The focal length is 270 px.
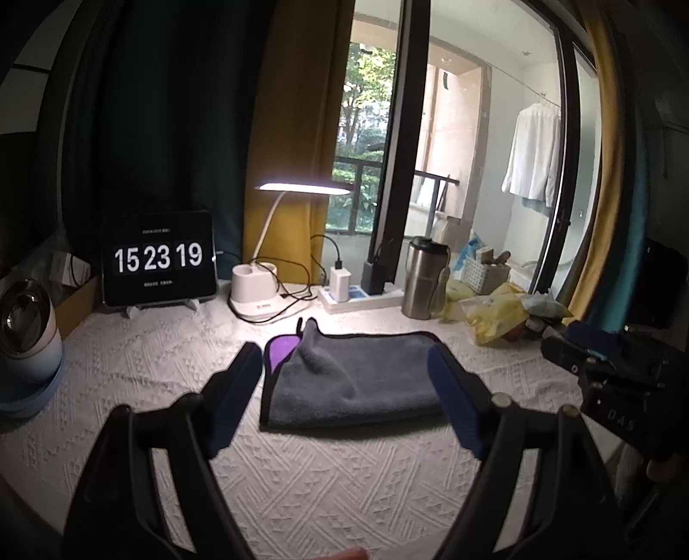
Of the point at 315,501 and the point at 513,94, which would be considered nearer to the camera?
the point at 315,501

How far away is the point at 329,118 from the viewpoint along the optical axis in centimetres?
42.6

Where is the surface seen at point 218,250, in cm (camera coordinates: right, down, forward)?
(-26.3, -6.1, 51.9)

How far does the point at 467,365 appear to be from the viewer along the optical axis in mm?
398

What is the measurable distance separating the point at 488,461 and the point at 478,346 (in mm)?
469

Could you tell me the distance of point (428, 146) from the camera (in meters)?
2.58

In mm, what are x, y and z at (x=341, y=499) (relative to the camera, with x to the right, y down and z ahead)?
(-1, 210, 186)

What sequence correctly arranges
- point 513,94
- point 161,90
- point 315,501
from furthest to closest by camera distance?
1. point 513,94
2. point 161,90
3. point 315,501

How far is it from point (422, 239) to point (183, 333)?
46.1 cm

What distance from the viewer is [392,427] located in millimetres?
279

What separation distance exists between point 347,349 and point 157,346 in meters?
0.30

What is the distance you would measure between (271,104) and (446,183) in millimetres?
2357

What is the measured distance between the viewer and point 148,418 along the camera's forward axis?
0.199ft

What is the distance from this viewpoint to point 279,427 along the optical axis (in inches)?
10.09

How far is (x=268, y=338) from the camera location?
0.41 m

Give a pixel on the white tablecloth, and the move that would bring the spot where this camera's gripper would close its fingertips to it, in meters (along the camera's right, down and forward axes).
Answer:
[301,470], offset (-0.041, 0.158, 0.083)

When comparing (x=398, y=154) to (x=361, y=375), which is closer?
(x=361, y=375)

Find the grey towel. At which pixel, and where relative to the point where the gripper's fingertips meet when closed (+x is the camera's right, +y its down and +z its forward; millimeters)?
(353, 379), offset (16, 102, 212)

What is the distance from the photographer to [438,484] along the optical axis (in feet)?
0.66
